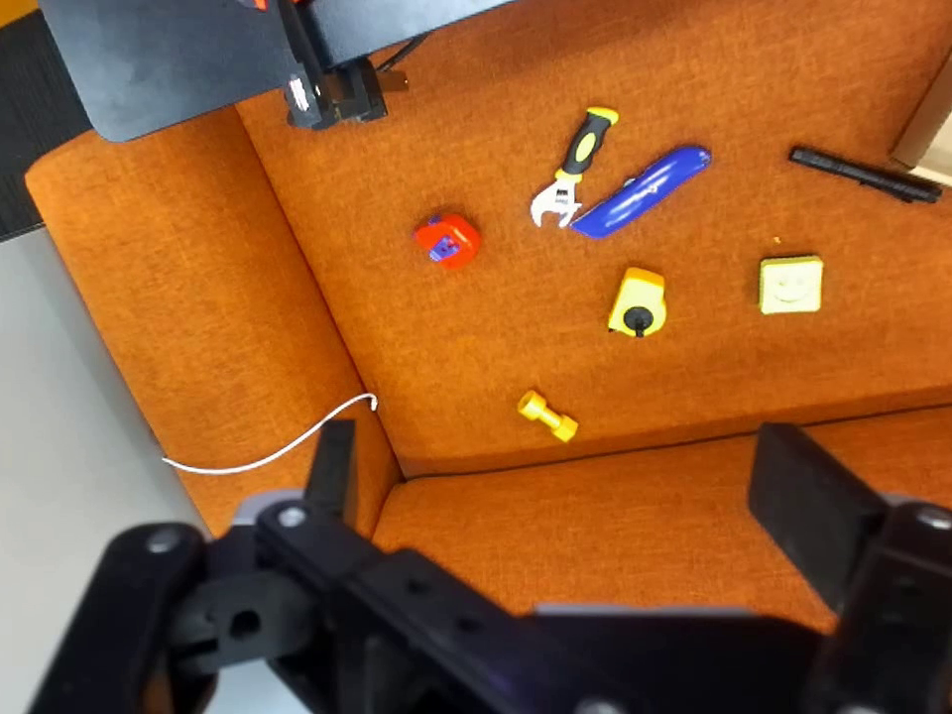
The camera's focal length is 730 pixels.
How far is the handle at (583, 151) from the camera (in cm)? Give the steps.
Actual span ≈ 6.7 cm
Edge pixels: (570, 179), (605, 108)
Apparent span = √((605 − 570)² + (179 − 108)²) = 79 px
Depth = focal length × actual span ÷ apparent span = 730 × 6.7 ÷ 79 = 61.9 cm
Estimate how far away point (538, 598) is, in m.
0.692
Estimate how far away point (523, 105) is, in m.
0.668
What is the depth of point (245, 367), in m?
0.783
